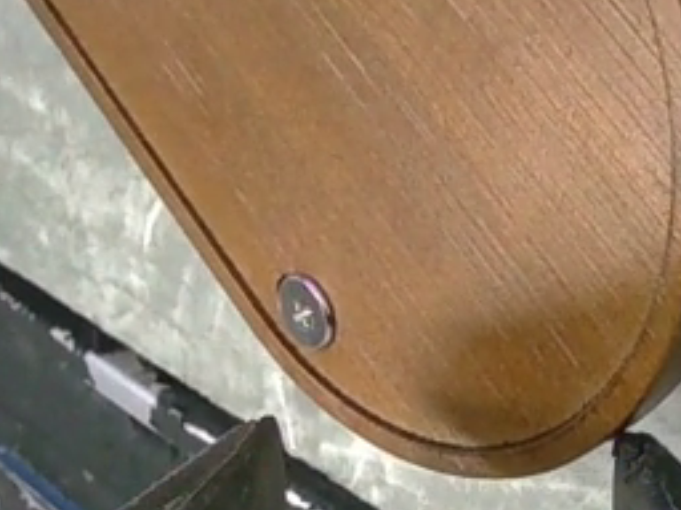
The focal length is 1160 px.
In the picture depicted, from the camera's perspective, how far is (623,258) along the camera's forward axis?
123 mm

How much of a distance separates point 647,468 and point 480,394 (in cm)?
3.2

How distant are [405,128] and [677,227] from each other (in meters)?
0.041

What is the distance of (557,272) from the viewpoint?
5.18 inches

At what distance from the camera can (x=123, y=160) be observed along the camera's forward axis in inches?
10.16

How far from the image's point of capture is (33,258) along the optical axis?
31.1 cm

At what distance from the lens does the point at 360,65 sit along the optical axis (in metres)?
0.148

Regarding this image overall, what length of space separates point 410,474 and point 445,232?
0.265 feet

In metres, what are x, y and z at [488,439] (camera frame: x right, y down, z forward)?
(0.020, 0.024, 0.150)

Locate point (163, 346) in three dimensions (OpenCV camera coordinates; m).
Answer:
(-0.040, 0.021, 0.272)

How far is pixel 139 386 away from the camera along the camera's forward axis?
0.940ft

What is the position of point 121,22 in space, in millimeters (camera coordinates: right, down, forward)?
(-34, -36, 189)

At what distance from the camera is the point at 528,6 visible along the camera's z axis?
0.124 m

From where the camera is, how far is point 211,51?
0.565ft

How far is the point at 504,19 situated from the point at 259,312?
0.075 m

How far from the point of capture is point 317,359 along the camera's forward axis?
17.6 centimetres

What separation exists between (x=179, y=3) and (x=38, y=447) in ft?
0.677
